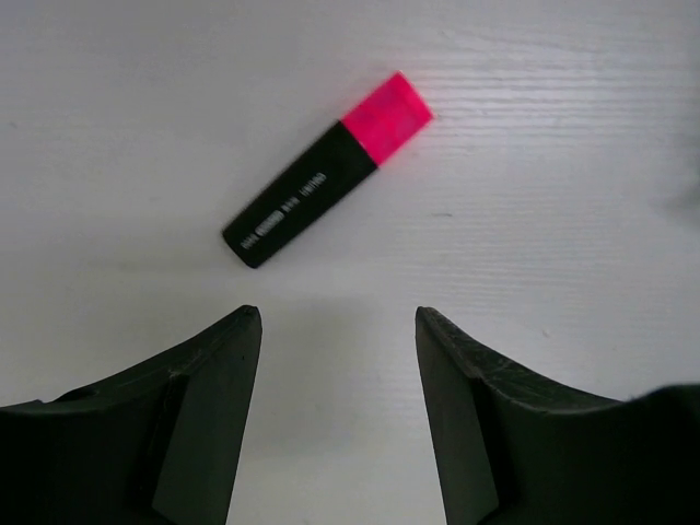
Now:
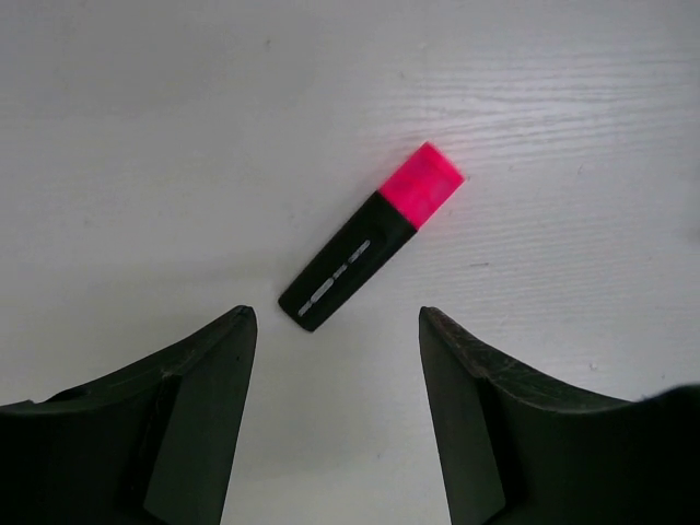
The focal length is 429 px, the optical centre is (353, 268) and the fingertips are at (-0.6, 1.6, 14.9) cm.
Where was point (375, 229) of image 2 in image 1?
[333, 162]
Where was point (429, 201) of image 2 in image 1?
[393, 137]
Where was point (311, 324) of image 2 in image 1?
[255, 260]
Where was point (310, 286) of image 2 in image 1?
[257, 218]
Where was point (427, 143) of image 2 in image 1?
[397, 73]
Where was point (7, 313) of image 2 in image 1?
out of view
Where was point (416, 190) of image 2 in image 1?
[381, 124]
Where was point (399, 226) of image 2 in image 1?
[359, 161]
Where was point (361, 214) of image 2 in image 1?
[320, 146]
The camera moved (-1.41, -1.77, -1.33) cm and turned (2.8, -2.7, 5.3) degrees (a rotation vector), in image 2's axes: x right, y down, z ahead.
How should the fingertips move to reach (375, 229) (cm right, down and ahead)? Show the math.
Match in image 1: (333, 162)
Lens distortion: small
Without the rotation = (333, 162) rotated by (-2.8, 2.7, -5.3) degrees = (345, 185)
Shift in y = 185 − 229 = -44 px
Pixels from centre = 185 − 268 = -83 px
Depth = (focal length × move down − pixels from centre × move ahead) / shift = (429 × (-1.77) − (-83) × (-1.33)) / (-44) = (-759.33 − 110.39) / (-44) = -869.72 / (-44) = 19.8 cm
Right of the camera = (x − centre x) × depth / focal length = (375 − 353) × 19.8 / 429 = 1.0 cm
Down from the camera = (y − centre y) × depth / focal length = (229 − 268) × 19.8 / 429 = -1.8 cm
Offset = (right, down, depth) − fingertips = (1.0, -1.8, 19.8) − (-0.6, 1.6, 14.9) = (1.6, -3.4, 4.9) cm
Would closing now pinch that exact spot? no
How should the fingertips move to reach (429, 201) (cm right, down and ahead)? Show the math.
Match in image 1: (393, 137)
Lens distortion: small
Without the rotation = (393, 137) rotated by (-2.8, 2.7, -5.3) degrees = (402, 155)
Shift in y = 155 − 201 = -46 px
Pixels from centre = 155 − 268 = -113 px
Depth = (focal length × move down − pixels from centre × move ahead) / shift = (429 × (-1.77) − (-113) × (-1.33)) / (-46) = (-759.33 − 150.29) / (-46) = -909.62 / (-46) = 19.8 cm
Right of the camera = (x − centre x) × depth / focal length = (429 − 353) × 19.8 / 429 = 3.5 cm
Down from the camera = (y − centre y) × depth / focal length = (201 − 268) × 19.8 / 429 = -3.1 cm
Offset = (right, down, depth) − fingertips = (3.5, -3.1, 19.8) − (-0.6, 1.6, 14.9) = (4.1, -4.7, 4.9) cm
Would closing now pinch that exact spot? no
